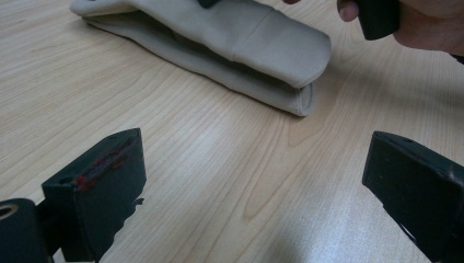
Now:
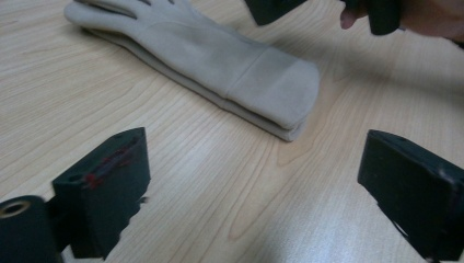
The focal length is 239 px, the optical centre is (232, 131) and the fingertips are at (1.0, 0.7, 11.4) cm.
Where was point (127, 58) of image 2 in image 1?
[133, 50]
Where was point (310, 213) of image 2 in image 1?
[324, 190]
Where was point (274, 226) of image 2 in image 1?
[288, 204]
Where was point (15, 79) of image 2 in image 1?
[26, 75]
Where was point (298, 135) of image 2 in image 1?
[308, 115]
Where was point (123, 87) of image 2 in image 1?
[130, 77]
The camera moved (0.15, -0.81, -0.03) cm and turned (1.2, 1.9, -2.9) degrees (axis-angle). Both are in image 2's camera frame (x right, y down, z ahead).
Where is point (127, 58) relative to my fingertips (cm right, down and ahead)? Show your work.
In image 1: (133, 50)
Lens distortion: small
Corrected for the turn = (133, 50) rotated by (-1.2, -1.9, 2.9) degrees = (128, 49)
Disparity in y = 49 - 58 = -9 px, too small to triangulate
Estimated depth ≈ 21.5 cm
Right of the camera = (x - centre x) * depth / focal length = (127 - 232) * 21.5 / 239 = -9.4 cm
Down from the camera = (y - centre y) * depth / focal length = (58 - 131) * 21.5 / 239 = -6.6 cm
Offset = (right, down, depth) - fingertips = (-9.4, -6.6, 21.5) - (1.0, 0.7, 11.4) = (-10.4, -7.3, 10.1) cm
Would the fingertips close on that exact spot? no
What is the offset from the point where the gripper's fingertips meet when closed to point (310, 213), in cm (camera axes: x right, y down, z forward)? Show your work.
In image 1: (324, 190)
Lens distortion: small
Corrected for the turn = (324, 190) rotated by (-1.2, -1.9, 2.9) degrees = (312, 199)
Disparity in y = 199 - 213 = -14 px
Pixels from centre = 199 - 131 = 68 px
Depth = (focal length * move down - pixels from centre * move ahead) / disparity = (239 * (-0.81) - 68 * (-0.03)) / (-14) = (-193.59 - (-2.04)) / (-14) = -191.55 / (-14) = 13.7 cm
Right of the camera = (x - centre x) * depth / focal length = (310 - 232) * 13.7 / 239 = 4.5 cm
Down from the camera = (y - centre y) * depth / focal length = (213 - 131) * 13.7 / 239 = 4.7 cm
Offset = (right, down, depth) - fingertips = (4.5, 4.7, 13.7) - (1.0, 0.7, 11.4) = (3.5, 4.0, 2.3) cm
Would the fingertips close on that exact spot? no
